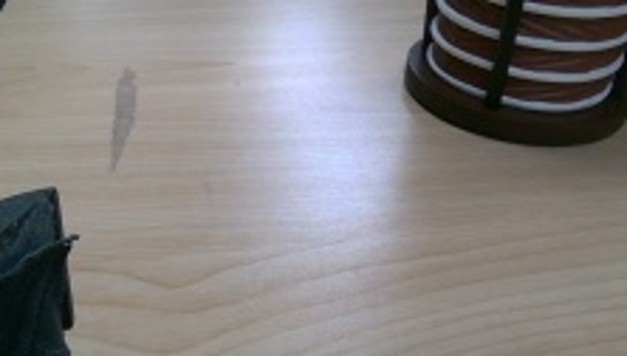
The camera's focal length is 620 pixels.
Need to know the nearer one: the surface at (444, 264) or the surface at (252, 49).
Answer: the surface at (444, 264)
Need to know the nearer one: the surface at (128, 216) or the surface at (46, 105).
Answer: the surface at (128, 216)
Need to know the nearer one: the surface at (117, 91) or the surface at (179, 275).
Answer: the surface at (179, 275)
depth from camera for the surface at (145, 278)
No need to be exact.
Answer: 19 cm
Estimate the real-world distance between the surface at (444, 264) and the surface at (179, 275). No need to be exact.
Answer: 9 cm
